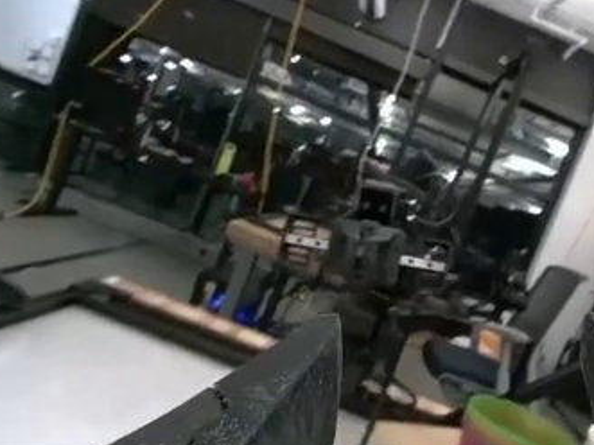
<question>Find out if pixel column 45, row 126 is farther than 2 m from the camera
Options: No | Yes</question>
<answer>Yes</answer>
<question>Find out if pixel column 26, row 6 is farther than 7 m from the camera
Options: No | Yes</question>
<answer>No</answer>
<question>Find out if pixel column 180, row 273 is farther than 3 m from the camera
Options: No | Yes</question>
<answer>Yes</answer>
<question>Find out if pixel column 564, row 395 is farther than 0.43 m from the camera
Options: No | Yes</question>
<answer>Yes</answer>
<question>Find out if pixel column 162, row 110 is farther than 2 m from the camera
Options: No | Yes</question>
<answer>Yes</answer>
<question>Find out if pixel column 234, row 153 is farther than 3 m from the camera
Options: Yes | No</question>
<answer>Yes</answer>
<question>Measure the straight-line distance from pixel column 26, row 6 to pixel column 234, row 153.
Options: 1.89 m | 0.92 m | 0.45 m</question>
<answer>1.89 m</answer>
